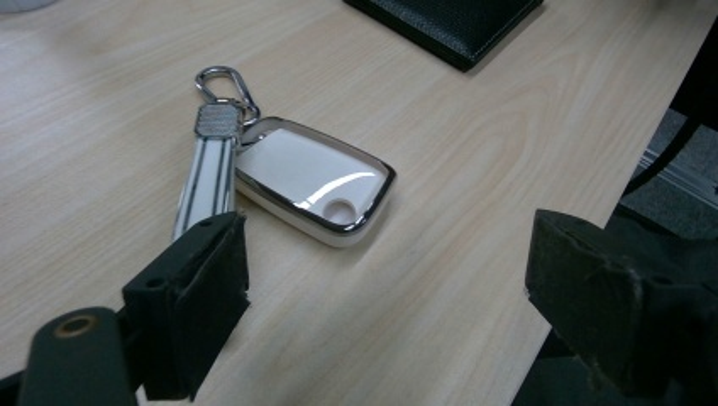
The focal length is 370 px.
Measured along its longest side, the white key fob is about 5.9cm.
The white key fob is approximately 4.0cm in width.
